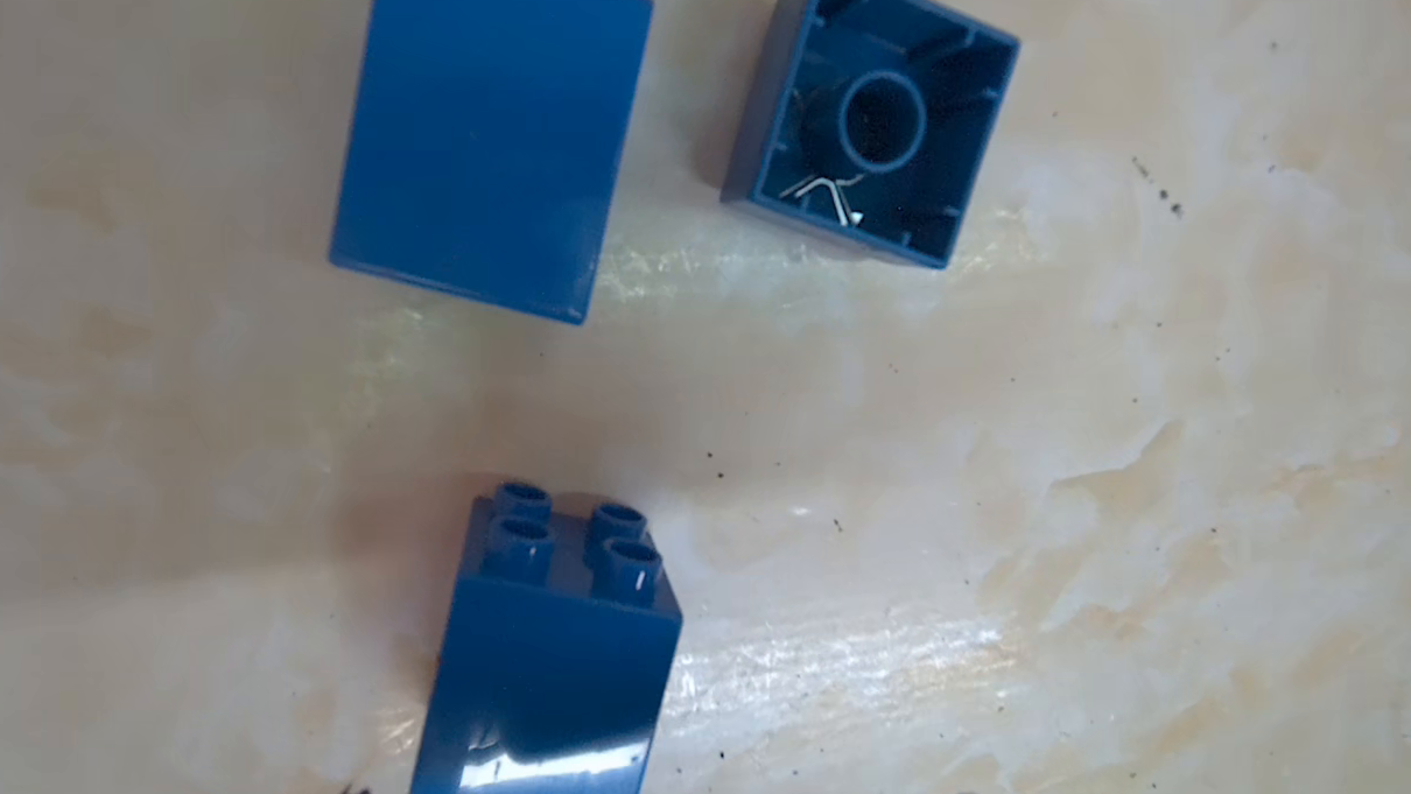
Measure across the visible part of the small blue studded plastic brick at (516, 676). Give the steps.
Physical size ≈ 3.1 cm
Edge pixels: (439, 660), (660, 708)
Size in the image = √((660 - 439)² + (708 - 660)²) = 226 px
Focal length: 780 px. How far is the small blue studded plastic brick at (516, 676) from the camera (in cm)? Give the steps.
Depth = focal length × physical size / size in the image = 780 × 3.1 / 226 = 10.7 cm
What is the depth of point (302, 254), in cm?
12.0
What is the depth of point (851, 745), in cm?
15.1
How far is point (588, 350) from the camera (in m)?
0.129
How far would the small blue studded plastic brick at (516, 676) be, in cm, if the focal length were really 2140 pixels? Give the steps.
Depth = focal length × physical size / size in the image = 2140 × 3.1 / 226 = 29.4 cm
